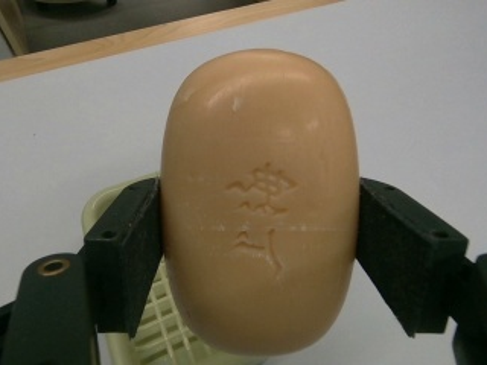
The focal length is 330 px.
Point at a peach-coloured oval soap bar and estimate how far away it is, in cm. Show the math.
Pixel: (261, 171)
Edges: (162, 202), (356, 202)
Size in pixels = 356 - 162 = 194 px
Real size: about 5.2 cm
Depth = focal length * real size / size in pixels = 330 * 5.2 / 194 = 8.8 cm
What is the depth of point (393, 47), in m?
0.361
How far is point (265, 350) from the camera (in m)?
0.087
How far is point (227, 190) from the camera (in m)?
0.082
